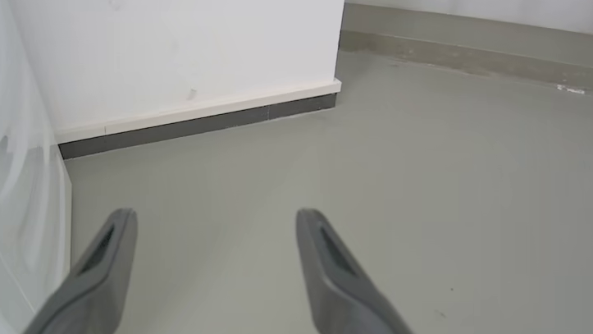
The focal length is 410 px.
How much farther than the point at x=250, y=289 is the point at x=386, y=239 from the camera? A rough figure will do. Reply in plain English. by 0.11m
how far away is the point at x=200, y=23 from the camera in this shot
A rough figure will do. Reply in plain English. I'd say 0.84m.
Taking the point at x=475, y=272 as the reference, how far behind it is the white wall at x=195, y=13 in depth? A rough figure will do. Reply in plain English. Approximately 0.12m.
